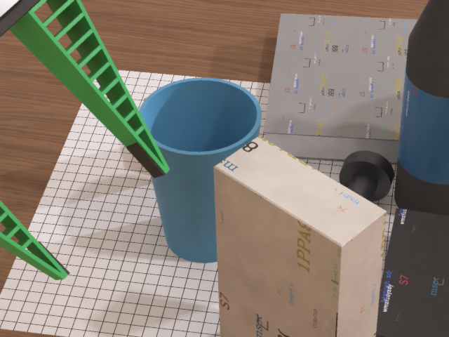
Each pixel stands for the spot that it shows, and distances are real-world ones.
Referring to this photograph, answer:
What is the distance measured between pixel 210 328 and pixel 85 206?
15.1 cm

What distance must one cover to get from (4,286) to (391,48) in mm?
372

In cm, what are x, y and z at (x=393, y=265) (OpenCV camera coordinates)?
(11.1, 6.4, 79.9)

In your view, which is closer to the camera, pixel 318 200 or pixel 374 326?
pixel 318 200

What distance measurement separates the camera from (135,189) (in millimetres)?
906

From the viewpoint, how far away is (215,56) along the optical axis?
3.383ft

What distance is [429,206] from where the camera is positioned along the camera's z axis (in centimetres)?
85.8

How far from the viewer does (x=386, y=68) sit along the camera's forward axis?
97.1 centimetres

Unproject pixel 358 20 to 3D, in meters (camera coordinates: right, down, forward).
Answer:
(0.112, -0.124, 1.023)

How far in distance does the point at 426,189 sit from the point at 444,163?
0.028m

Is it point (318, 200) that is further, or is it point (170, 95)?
point (170, 95)

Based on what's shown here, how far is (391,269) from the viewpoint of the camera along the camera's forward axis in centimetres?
79.7

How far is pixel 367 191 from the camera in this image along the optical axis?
858mm

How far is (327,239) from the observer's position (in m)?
0.640

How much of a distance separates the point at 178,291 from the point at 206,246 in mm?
36

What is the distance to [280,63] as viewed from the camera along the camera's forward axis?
98.0 centimetres

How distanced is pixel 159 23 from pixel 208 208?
1.020ft

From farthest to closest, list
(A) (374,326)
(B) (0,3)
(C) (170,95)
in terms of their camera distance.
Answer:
(C) (170,95)
(A) (374,326)
(B) (0,3)

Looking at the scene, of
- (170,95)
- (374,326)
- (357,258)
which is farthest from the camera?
(170,95)

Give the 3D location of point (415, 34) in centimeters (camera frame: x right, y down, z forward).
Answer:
(12.4, -8.7, 79.3)

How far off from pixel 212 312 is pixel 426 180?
0.175 m

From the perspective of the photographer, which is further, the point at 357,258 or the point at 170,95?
the point at 170,95

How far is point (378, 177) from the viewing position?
871 millimetres
